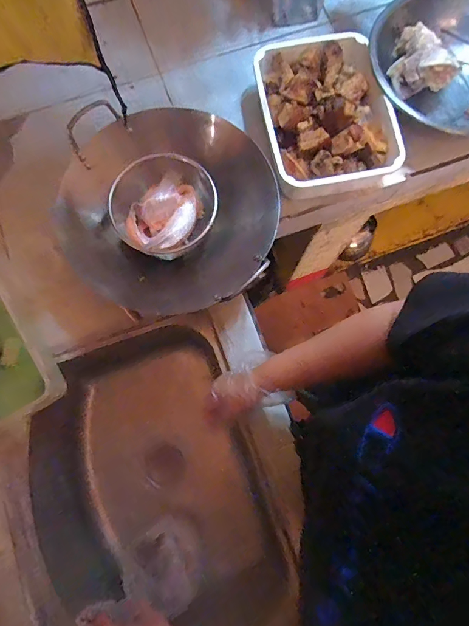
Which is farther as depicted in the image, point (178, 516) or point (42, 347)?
point (178, 516)

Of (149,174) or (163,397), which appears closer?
(149,174)

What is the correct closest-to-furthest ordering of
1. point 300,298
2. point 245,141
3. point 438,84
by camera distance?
point 245,141 → point 438,84 → point 300,298

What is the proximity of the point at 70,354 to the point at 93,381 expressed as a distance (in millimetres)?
187

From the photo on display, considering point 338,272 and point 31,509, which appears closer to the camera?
point 31,509

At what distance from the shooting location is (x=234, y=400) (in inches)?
22.49

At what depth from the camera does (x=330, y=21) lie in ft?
2.80

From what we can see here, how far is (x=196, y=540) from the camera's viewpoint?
2.542 feet

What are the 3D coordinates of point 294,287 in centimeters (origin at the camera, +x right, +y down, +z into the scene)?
(23.1, -9.6, 143.3)

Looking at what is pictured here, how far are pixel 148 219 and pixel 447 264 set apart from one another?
54.49 inches

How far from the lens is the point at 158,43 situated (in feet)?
2.89

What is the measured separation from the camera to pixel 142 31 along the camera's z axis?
0.87m

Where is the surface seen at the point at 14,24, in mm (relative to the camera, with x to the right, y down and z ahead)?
(-257, -337, 438)

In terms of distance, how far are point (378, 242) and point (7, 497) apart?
57.67 inches

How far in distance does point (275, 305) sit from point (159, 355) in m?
0.65

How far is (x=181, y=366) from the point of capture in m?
0.91

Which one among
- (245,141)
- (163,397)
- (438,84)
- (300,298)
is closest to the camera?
(245,141)

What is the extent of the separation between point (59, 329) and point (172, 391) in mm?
310

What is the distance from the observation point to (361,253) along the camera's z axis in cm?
149.6

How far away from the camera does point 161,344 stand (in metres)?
0.91

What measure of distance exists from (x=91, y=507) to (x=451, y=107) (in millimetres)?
1127

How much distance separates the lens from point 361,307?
1.52 metres

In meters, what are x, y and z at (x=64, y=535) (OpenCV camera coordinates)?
(-0.309, 0.405, 0.682)
